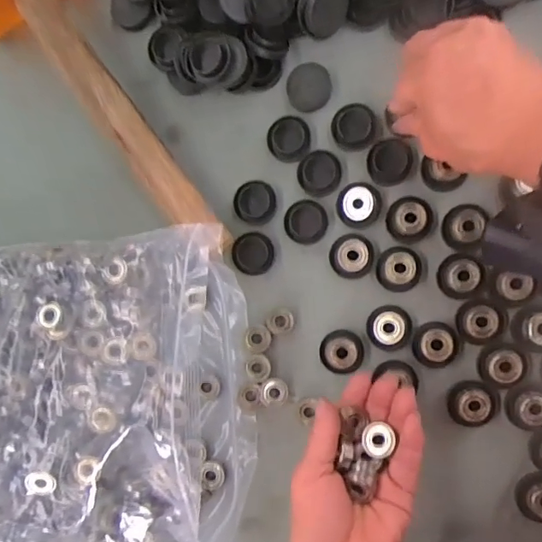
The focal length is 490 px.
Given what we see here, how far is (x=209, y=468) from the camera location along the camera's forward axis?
0.36 meters

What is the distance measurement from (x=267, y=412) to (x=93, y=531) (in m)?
0.15

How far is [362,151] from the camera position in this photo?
371 millimetres

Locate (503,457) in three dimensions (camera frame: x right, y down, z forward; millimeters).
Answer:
(164, 131, 335)

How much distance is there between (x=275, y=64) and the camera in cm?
38.4

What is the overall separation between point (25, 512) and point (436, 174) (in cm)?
37.1

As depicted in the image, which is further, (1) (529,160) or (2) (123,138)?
(2) (123,138)

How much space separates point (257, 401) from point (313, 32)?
0.27 meters

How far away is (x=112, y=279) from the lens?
0.36m

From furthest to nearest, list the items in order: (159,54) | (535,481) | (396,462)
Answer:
(159,54), (535,481), (396,462)

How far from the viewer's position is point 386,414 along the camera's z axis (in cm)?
31.3

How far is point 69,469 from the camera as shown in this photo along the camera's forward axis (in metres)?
0.33

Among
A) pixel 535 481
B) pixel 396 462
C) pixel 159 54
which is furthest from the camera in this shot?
pixel 159 54

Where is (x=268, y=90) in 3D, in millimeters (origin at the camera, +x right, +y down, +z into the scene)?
(-2, -134, 387)

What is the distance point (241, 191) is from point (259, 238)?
0.04 metres

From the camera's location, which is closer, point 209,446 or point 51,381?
point 51,381

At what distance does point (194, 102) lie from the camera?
39.6cm

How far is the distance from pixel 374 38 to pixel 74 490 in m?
0.39

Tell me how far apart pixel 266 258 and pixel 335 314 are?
0.07 meters

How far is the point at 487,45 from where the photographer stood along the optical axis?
267 millimetres

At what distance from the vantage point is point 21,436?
337 millimetres

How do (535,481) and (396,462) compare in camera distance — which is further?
(535,481)

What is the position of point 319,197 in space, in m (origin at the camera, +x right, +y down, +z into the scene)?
(0.035, -0.052, 0.369)
